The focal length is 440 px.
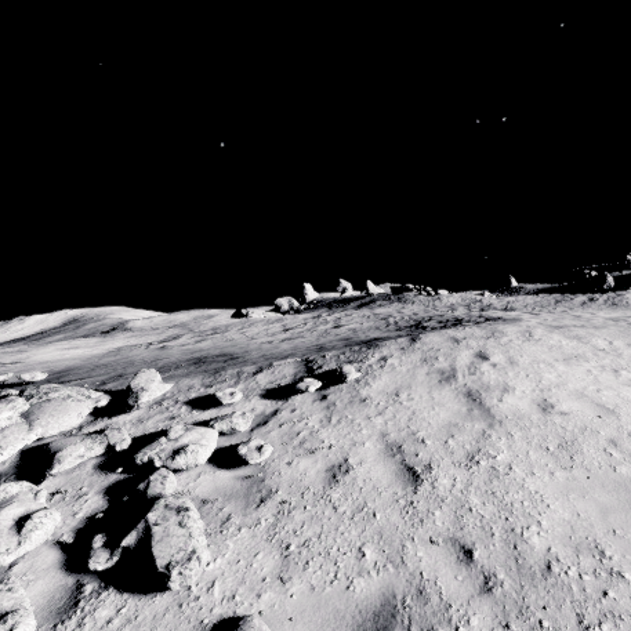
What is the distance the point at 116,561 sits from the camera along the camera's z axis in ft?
17.0

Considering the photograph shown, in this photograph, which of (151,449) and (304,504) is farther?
(151,449)

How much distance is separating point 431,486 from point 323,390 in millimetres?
3466

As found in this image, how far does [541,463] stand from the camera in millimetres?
6343

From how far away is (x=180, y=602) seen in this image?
4.74m

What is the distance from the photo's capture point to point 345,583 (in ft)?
15.6

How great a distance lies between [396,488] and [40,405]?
6.35 meters

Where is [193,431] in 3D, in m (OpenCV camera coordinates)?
(-1.88, 1.80, 7.23)

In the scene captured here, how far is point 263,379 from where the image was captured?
9.83 metres

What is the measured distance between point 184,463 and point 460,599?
13.1 feet

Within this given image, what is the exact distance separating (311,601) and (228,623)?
0.79m

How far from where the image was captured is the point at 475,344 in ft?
36.7

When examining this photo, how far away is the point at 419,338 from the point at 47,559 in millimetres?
8872

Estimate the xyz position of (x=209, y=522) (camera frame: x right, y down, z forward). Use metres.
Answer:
(-1.29, 2.55, 5.79)

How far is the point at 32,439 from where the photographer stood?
7.41 m

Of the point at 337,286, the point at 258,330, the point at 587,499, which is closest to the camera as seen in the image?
the point at 587,499

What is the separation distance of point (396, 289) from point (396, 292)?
44.1 inches

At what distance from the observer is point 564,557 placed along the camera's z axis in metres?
4.77

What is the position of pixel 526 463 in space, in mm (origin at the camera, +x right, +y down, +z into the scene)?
(3060, 2121, 6365)

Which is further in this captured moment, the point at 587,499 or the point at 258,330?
the point at 258,330

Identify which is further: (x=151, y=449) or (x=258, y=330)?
(x=258, y=330)

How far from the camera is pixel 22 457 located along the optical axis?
7.44 metres

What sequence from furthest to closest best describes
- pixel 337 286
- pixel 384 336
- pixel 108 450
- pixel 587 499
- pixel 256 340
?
pixel 337 286
pixel 256 340
pixel 384 336
pixel 108 450
pixel 587 499
